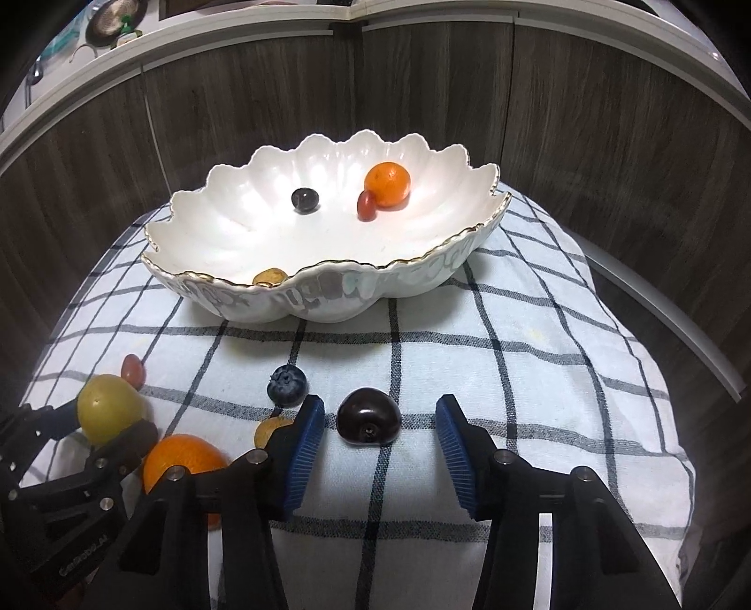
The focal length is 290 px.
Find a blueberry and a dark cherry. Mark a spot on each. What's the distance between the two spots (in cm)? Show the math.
Blueberry: at (287, 386), depth: about 13.7 cm
Dark cherry: at (369, 418), depth: about 11.7 cm
Offset in the image plane: about 4.2 cm
Depth offset = 13.7 - 11.7 = 2.0 cm
Distance = sqrt(offset in the image plane^2 + depth offset^2) = sqrt(4.2^2 + 2.0^2) = 4.7 cm
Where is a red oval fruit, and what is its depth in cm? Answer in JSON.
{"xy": [366, 202], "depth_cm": 24.5}
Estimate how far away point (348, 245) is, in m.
0.23
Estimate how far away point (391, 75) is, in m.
0.42
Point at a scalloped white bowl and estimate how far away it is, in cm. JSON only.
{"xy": [230, 229], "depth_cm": 24.8}
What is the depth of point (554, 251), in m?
0.23
